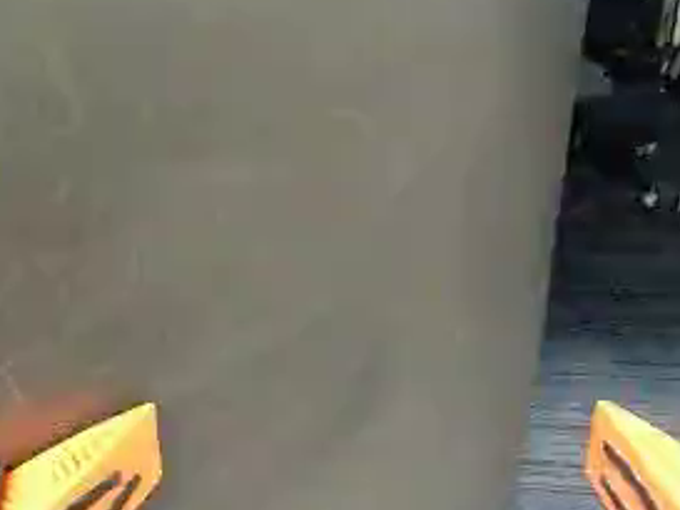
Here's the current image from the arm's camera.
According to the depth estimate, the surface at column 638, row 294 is 5.0 feet from the camera.
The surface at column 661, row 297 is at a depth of 4.9 feet.
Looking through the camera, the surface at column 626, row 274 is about 5.2 feet away.
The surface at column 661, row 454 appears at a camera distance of 0.5 feet.
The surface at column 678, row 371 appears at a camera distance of 4.2 feet.
